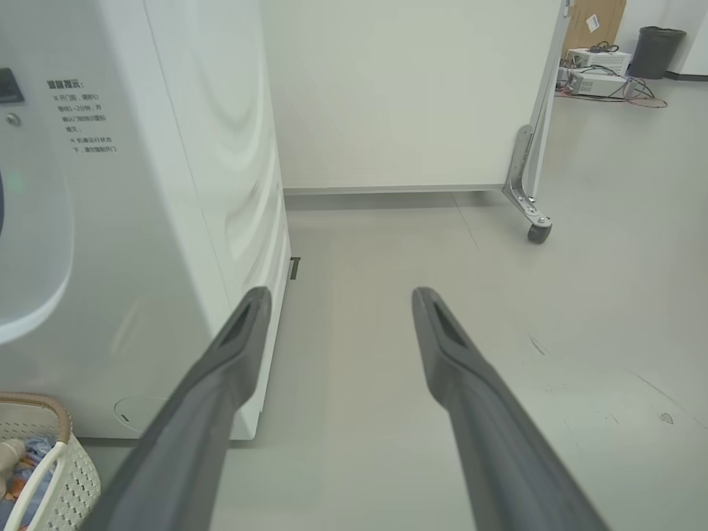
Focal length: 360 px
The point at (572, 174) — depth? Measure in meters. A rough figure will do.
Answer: Maybe 1.23 meters.
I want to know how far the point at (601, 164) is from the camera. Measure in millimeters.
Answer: Around 1297 millimeters.
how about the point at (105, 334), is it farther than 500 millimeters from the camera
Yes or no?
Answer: no
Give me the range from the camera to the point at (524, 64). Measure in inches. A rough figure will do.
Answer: Depth: 32 inches.
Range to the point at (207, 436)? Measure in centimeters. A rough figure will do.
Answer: Close to 6 centimeters.
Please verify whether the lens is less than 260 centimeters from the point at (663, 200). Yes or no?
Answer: yes
